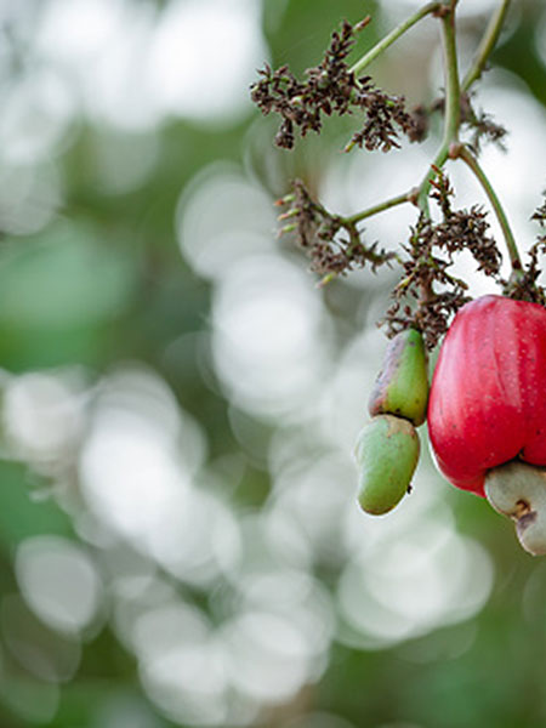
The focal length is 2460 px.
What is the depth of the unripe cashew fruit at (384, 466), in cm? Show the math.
Endpoints: (397, 417), (372, 516)
Actual size ≈ 3.2 cm
Size in pixels = √((397 - 372)² + (516 - 417)²) = 102 px
Distance = focal length · actual size / size in pixels = 2460 · 3.2 / 102 = 77.2 cm
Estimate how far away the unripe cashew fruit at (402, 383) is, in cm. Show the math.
Endpoints: (414, 329), (394, 417)
Actual size ≈ 2.9 cm
Size in pixels = √((414 - 394)² + (417 - 329)²) = 90 px
Distance = focal length · actual size / size in pixels = 2460 · 2.9 / 90 = 79.3 cm
